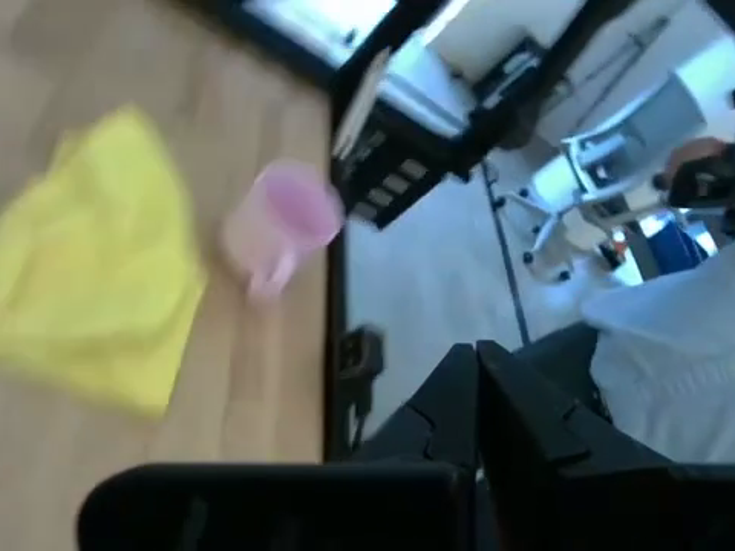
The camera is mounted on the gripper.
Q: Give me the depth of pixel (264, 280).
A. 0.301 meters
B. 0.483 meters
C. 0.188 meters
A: B
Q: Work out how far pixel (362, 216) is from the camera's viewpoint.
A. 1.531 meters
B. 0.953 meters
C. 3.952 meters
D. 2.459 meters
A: B
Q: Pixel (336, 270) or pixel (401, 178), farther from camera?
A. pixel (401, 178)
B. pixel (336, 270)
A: A
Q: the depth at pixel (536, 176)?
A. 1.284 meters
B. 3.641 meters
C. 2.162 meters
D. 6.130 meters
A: B
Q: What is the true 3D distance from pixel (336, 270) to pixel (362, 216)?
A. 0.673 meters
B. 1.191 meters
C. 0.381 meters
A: C
